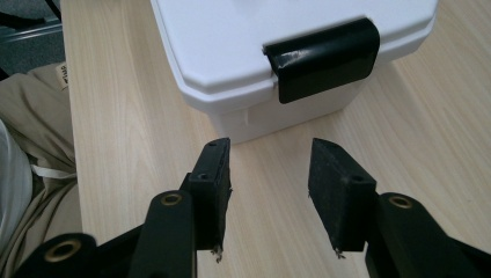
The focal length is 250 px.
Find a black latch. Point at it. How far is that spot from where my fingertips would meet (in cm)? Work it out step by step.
Where the fingertips would meet: pixel (265, 153), depth ≈ 11.2 cm
Black latch: pixel (321, 58), depth ≈ 14.9 cm
Forward = object depth − fingertip depth = 14.9 − 11.2 = 3.7 cm
Right of the fingertips ≈ 3.6 cm
Down from the fingertips ≈ -5.4 cm
Total distance = √(forward² + right² + down²) = √(3.7² + 3.6² + (-5.4)²) = 7.5 cm
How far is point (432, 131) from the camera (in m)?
0.286
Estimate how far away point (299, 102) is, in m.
0.225
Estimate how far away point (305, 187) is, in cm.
26.8
